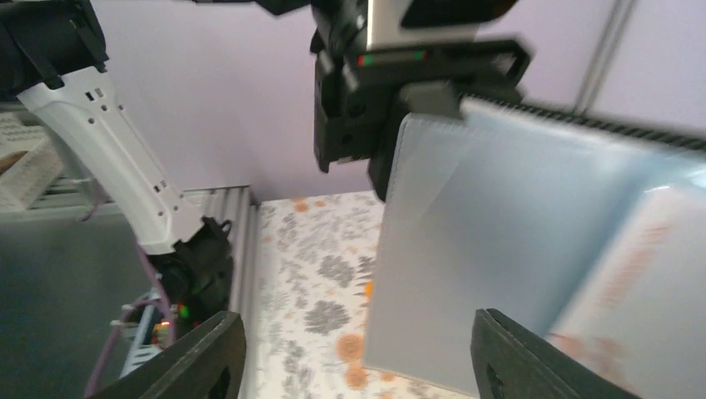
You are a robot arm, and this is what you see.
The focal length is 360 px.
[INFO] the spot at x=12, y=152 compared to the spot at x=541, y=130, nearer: the spot at x=541, y=130
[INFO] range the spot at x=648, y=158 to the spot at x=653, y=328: 4.0 centimetres
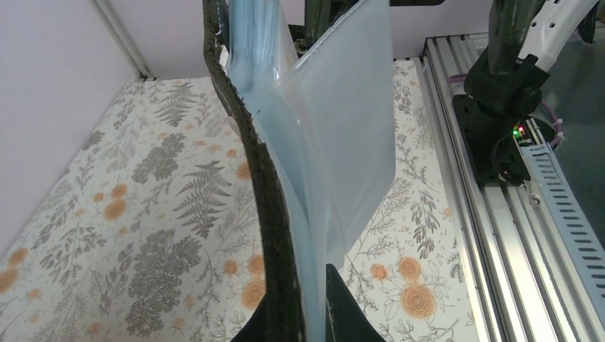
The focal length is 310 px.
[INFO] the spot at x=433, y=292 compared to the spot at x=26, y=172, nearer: the spot at x=433, y=292
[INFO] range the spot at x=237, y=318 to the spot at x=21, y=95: 54.1 centimetres
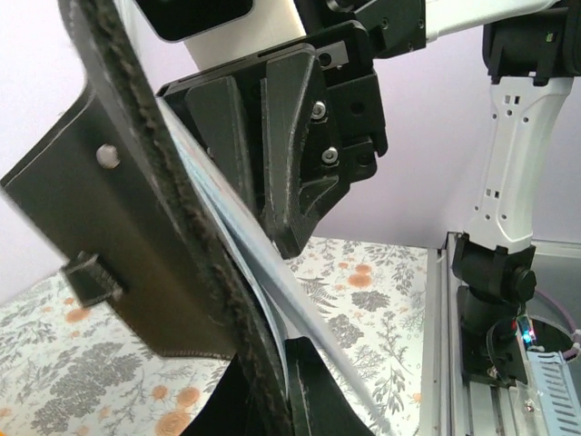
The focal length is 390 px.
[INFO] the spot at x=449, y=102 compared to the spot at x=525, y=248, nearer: the spot at x=525, y=248
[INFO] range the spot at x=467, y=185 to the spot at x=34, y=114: 84.5 centimetres
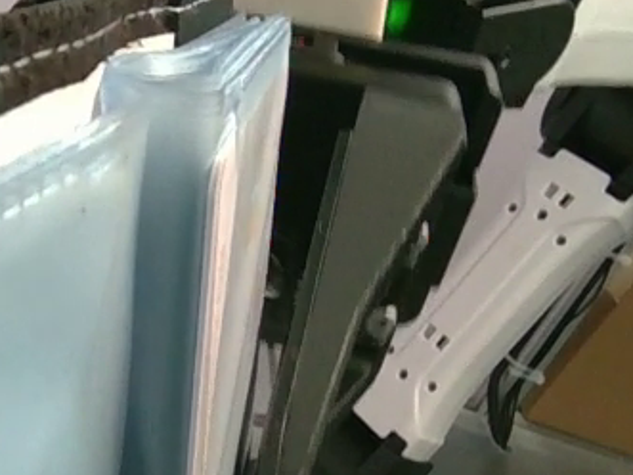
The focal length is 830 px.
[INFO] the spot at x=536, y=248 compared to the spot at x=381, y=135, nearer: the spot at x=381, y=135
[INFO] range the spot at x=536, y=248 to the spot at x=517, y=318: 4.1 centimetres
